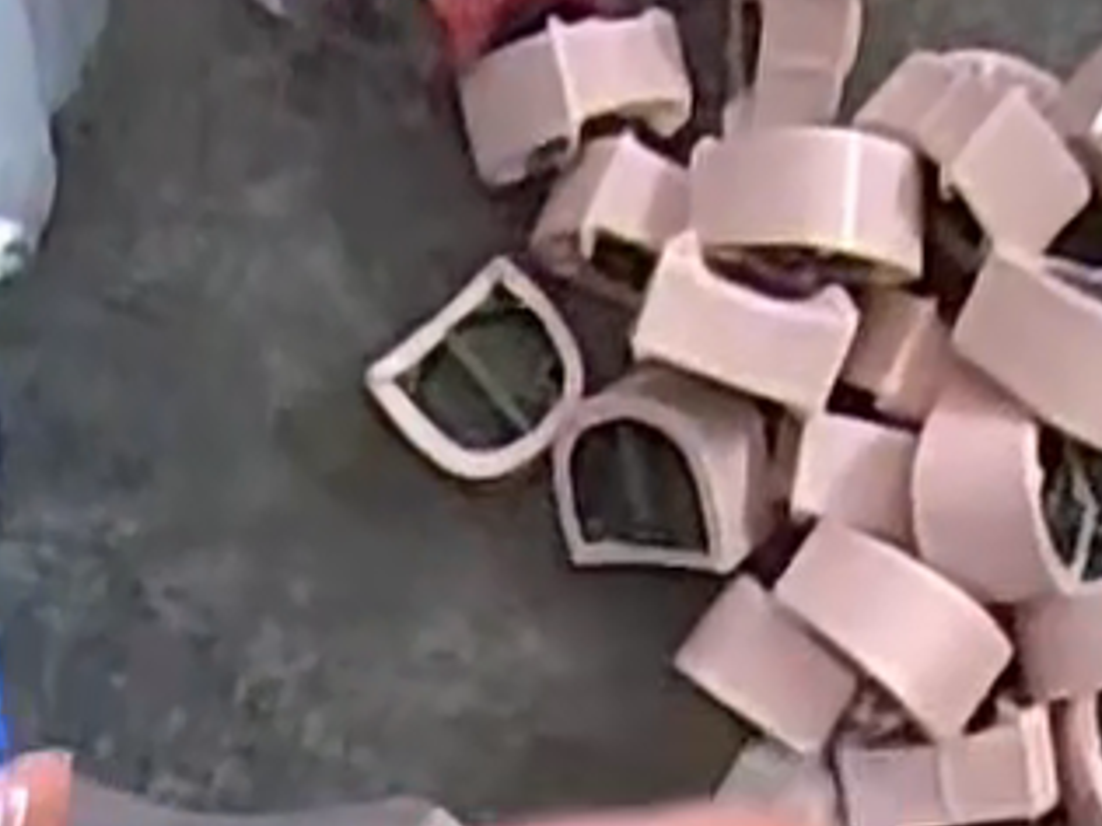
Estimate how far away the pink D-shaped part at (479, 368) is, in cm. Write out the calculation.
Opposite edges: (407, 444), (561, 312)
Real span ~ 4.9 cm
Span in pixels = sqrt((561 - 407)**2 + (444 - 312)**2) = 203 px
Focal length ~ 2430 px
Depth = focal length * real span / span in pixels = 2430 * 4.9 / 203 = 58.7 cm
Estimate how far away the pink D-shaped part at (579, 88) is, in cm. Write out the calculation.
Opposite edges: (463, 126), (683, 56)
Real span ~ 5.4 cm
Span in pixels = sqrt((683 - 463)**2 + (126 - 56)**2) = 231 px
Depth = focal length * real span / span in pixels = 2430 * 5.4 / 231 = 56.8 cm
